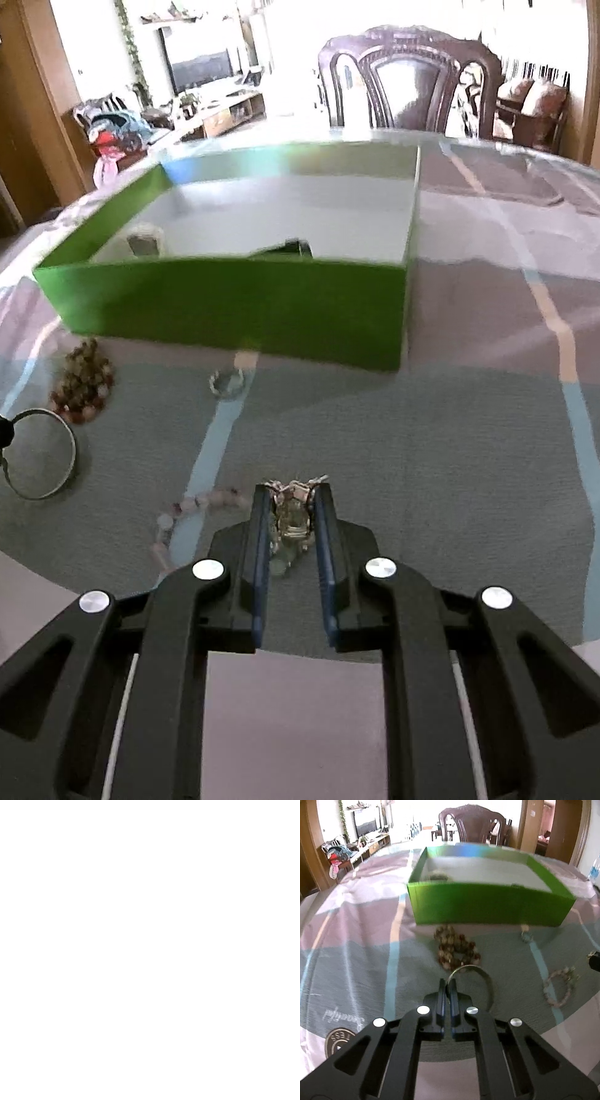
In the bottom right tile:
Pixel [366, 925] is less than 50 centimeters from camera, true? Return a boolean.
True
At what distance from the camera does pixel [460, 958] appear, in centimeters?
Looks like 18.2 centimeters.
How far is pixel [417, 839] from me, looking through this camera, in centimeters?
The camera is 342.4 centimeters from pixel [417, 839].
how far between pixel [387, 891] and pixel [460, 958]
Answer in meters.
Looks like 0.230 meters.
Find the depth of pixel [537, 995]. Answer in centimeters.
Pixel [537, 995] sits about 15.2 centimeters away.
